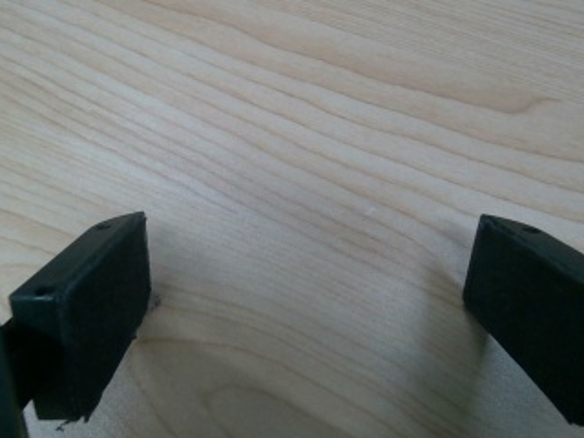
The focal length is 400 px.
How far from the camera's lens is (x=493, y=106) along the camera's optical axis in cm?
13.6

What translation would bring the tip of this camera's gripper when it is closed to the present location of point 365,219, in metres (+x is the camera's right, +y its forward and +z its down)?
(0.019, 0.001, -0.008)

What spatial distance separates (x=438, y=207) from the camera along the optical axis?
117mm

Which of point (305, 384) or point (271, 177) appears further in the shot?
point (271, 177)

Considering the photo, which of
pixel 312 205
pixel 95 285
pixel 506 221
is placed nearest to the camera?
pixel 95 285

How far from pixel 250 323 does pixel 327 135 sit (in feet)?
0.21

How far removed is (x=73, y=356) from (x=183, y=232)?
5.2 cm

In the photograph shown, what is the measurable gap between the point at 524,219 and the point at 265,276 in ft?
0.25

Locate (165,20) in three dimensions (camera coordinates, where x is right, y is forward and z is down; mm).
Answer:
(-49, 148, -76)

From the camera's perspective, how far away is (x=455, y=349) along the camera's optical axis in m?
0.10

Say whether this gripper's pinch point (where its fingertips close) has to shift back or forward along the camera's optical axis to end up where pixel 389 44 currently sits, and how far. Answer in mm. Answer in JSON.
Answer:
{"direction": "forward", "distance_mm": 35}

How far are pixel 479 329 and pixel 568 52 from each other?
113 millimetres

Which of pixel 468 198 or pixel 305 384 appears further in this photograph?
pixel 468 198

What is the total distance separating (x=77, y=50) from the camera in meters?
0.14

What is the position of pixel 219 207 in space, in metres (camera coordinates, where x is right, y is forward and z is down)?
(-0.021, 0.113, -0.003)

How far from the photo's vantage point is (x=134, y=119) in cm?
12.6

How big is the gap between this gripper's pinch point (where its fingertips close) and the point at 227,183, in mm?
29

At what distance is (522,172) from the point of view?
0.12 m

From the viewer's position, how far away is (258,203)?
114 millimetres

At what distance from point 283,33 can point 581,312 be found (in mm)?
128

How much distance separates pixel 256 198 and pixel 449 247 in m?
0.06

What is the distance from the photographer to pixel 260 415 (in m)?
0.09

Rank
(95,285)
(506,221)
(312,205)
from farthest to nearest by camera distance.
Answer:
(312,205) > (506,221) > (95,285)

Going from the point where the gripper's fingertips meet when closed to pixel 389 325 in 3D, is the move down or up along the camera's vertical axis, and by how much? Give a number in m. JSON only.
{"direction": "down", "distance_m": 0.018}

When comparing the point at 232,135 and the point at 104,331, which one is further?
the point at 232,135

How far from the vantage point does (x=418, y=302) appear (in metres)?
0.10

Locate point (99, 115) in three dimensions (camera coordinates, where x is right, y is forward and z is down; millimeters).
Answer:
(-63, 126, -34)
